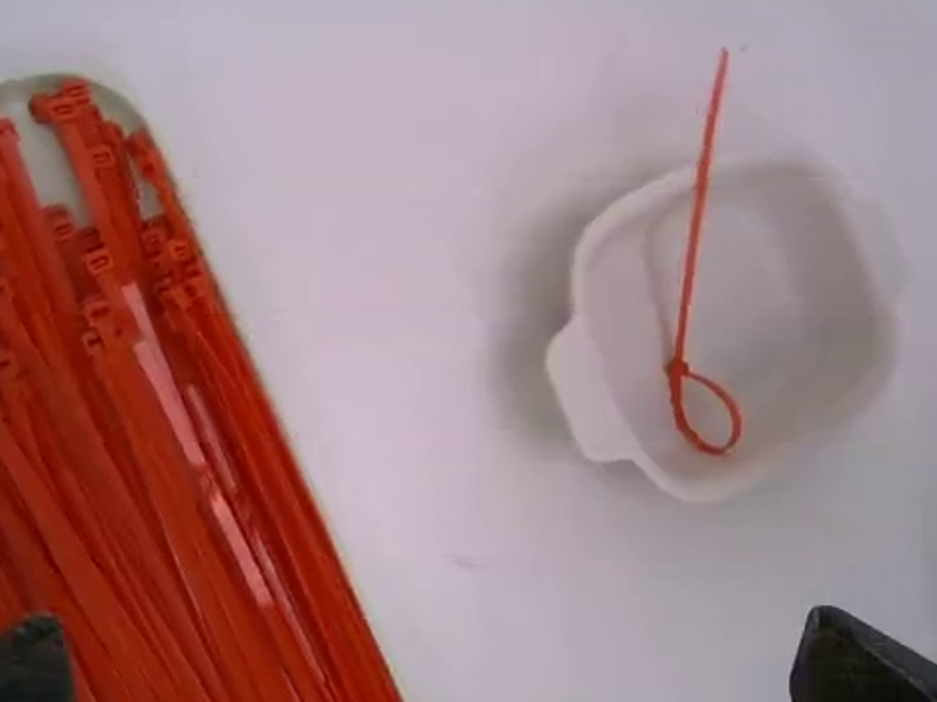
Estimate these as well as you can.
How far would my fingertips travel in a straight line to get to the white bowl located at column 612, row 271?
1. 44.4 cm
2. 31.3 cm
2.
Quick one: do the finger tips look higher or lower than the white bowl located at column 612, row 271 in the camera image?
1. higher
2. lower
2.
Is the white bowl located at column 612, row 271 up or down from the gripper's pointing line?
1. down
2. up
1.
